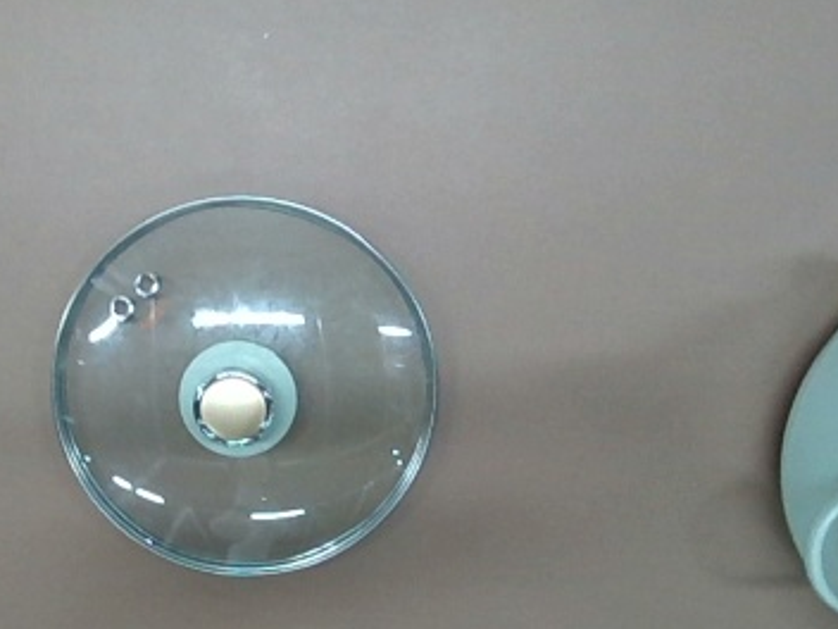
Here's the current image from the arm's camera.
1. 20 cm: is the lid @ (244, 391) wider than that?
yes
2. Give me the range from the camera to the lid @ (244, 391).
54.3 cm
